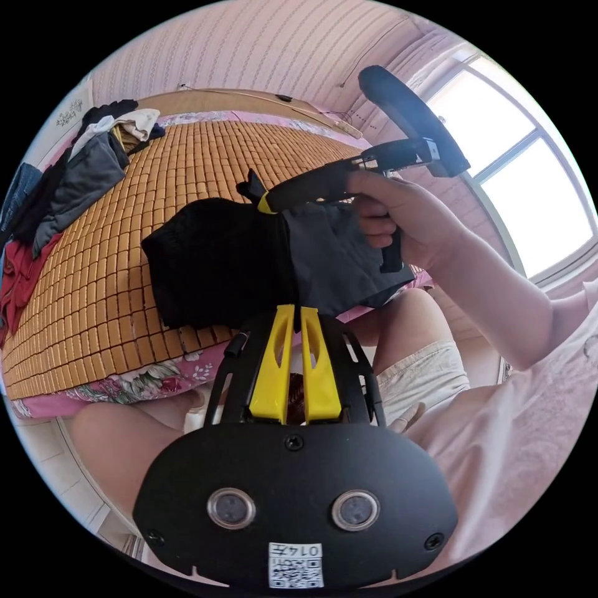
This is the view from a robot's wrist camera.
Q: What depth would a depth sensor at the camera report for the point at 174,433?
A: about 21.9 centimetres
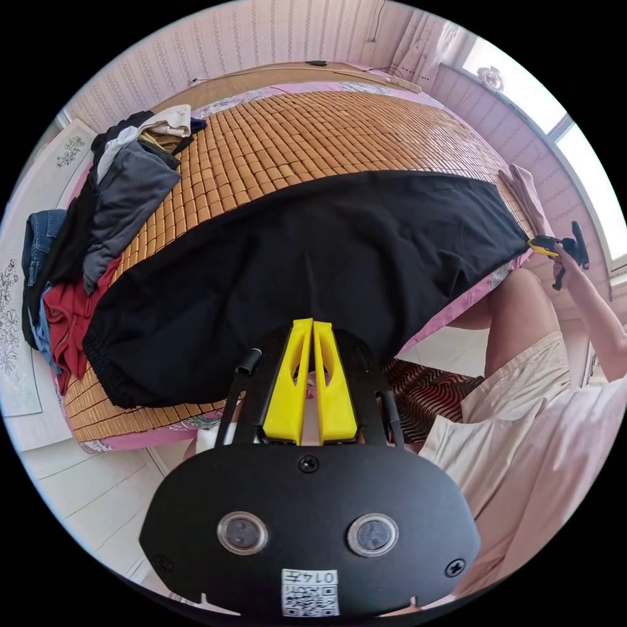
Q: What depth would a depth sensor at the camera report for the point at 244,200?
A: about 29.2 centimetres
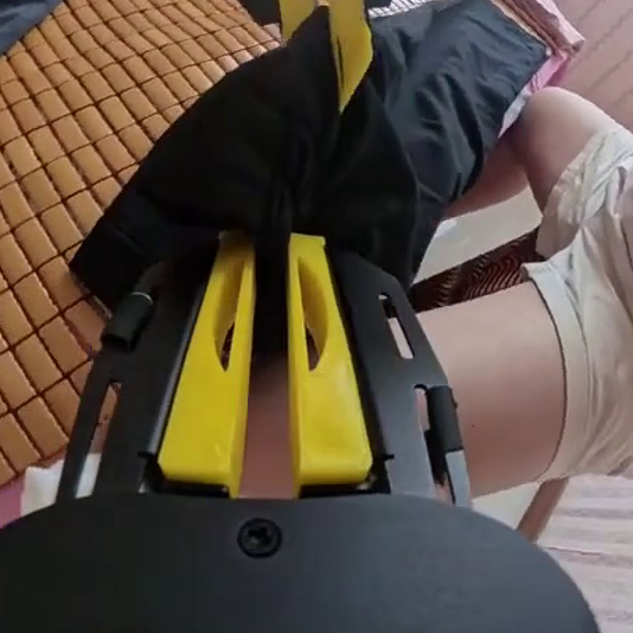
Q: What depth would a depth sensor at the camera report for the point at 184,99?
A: about 36.8 centimetres
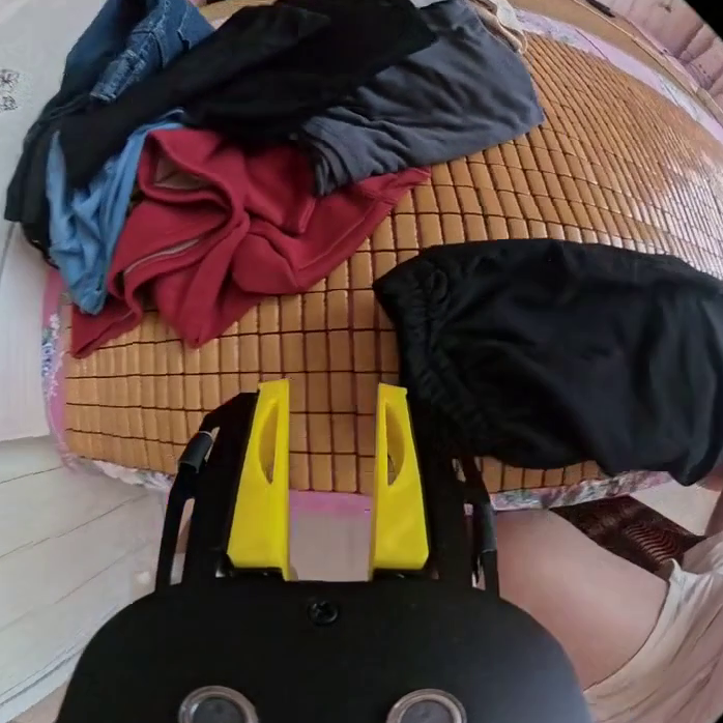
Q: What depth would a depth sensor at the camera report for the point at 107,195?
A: about 22.3 centimetres
